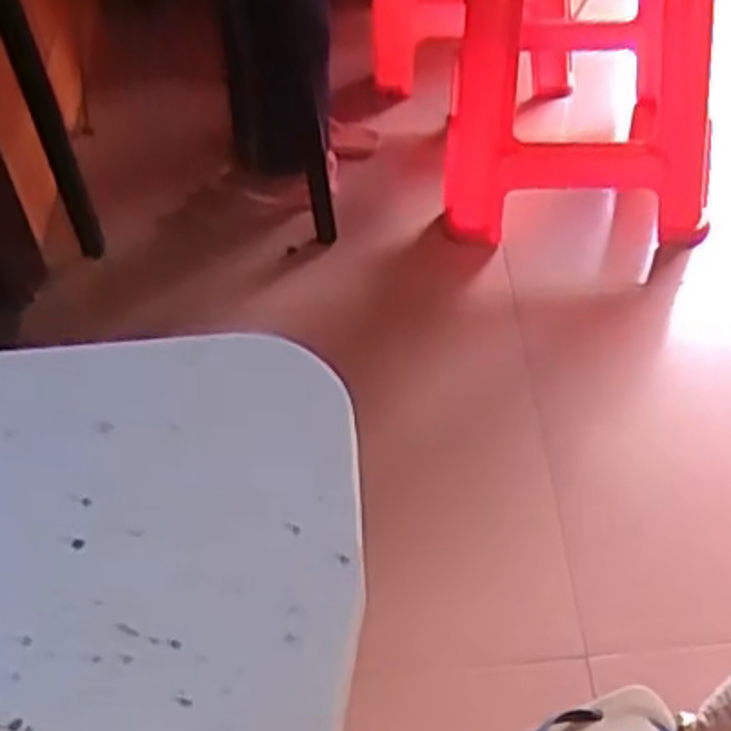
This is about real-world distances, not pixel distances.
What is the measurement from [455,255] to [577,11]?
714 millimetres

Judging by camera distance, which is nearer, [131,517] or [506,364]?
[131,517]

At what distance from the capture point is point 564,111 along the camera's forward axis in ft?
7.705

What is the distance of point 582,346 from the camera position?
66.21 inches

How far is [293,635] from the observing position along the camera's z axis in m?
0.314

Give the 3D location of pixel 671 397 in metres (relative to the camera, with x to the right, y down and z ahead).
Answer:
(0.541, 0.055, 1.798)

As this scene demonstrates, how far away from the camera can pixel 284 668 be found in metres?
0.307

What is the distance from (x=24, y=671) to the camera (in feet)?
1.034

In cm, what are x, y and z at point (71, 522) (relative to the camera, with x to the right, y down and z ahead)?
(-9.7, 5.3, 35.4)

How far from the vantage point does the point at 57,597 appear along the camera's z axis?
1.091 feet

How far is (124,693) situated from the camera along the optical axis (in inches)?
12.07

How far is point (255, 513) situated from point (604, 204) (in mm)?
1521

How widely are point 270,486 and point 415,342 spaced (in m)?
1.300

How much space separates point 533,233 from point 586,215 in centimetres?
9.5

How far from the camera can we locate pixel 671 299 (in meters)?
1.772

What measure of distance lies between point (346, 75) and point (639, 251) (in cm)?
99.9

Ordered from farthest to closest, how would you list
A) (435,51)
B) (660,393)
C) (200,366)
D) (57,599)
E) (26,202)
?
(435,51)
(660,393)
(26,202)
(200,366)
(57,599)

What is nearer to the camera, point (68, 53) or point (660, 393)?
point (660, 393)

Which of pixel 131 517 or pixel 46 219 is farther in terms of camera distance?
pixel 46 219

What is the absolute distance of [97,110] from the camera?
6.408 ft

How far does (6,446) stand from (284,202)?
56.73 inches

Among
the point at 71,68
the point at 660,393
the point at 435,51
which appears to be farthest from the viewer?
the point at 435,51

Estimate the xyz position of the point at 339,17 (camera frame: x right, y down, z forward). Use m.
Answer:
(-0.047, -0.735, 2.373)
